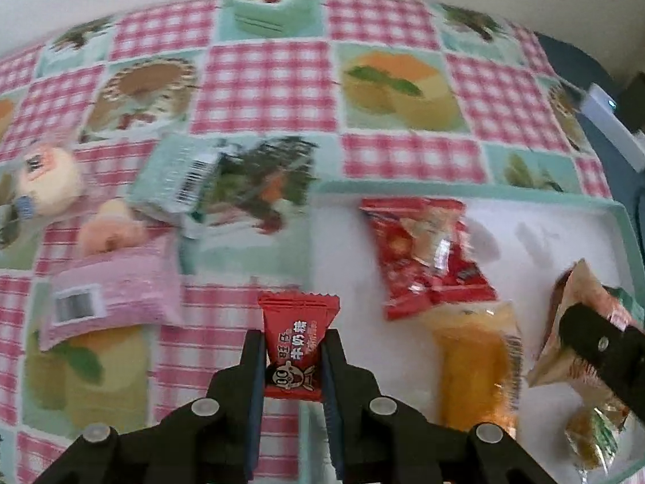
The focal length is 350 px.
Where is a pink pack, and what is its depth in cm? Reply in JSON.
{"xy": [128, 287], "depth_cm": 19.2}
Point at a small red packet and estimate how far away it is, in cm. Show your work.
Position in the image: (297, 320)
Opposite edges: (292, 398), (299, 292)
Apparent size = √((299 - 292)² + (398 - 292)²) = 106 px
Actual size ≈ 3.7 cm
Depth = focal length × actual size / apparent size = 350 × 3.7 / 106 = 12.2 cm
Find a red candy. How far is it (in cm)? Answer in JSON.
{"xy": [427, 266], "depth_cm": 18.3}
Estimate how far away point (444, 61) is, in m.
0.304
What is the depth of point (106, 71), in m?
0.315
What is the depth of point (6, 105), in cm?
31.6
